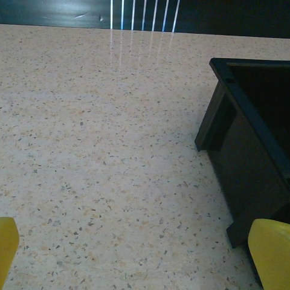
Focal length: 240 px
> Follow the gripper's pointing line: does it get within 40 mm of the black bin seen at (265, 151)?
no
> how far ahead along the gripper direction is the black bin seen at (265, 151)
4.8 cm
